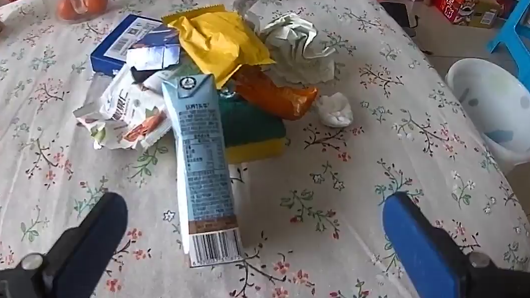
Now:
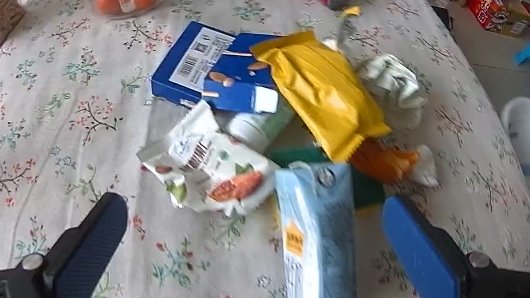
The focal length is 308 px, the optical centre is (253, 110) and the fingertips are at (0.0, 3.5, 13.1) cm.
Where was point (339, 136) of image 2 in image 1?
[222, 68]
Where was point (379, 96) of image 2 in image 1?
[282, 49]
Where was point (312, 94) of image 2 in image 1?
[204, 42]
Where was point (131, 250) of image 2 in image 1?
[59, 189]
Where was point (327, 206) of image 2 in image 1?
[188, 105]
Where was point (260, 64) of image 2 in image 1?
[174, 34]
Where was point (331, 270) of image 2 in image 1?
[195, 166]
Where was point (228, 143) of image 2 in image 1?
[139, 92]
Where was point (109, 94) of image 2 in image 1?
[61, 76]
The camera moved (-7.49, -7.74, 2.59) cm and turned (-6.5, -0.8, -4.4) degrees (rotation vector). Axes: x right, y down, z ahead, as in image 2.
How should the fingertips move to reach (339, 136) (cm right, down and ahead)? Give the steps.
Same point in image 1: (222, 68)
Lens distortion: small
Without the rotation = (222, 68) rotated by (6.5, 0.8, 4.4) degrees = (230, 30)
Disparity in x = 230 - 339 = -109 px
Pixels from centre = 230 - 253 = -23 px
Depth = (focal length · move right - pixels from centre · move ahead) / disparity = (308 · (-7.49) - (-23) · 2.59) / (-109) = (-2306.92 - (-59.57)) / (-109) = -2247.35 / (-109) = 20.6 cm
Right of the camera ≈ 5.9 cm
Down from the camera ≈ 1.8 cm
Offset = (right, down, depth) - fingertips = (5.9, 1.8, 20.6) - (0.0, 3.5, 13.1) = (5.9, -1.7, 7.5) cm
Would the fingertips close on that exact spot? no
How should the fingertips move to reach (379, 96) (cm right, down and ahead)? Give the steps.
Same point in image 1: (282, 49)
Lens distortion: too large to triangulate
Depth ≈ 25.6 cm
Right of the camera ≈ 11.1 cm
Down from the camera ≈ -1.2 cm
Offset = (right, down, depth) - fingertips = (11.1, -1.2, 25.6) - (0.0, 3.5, 13.1) = (11.1, -4.7, 12.5) cm
Would the fingertips close on that exact spot? no
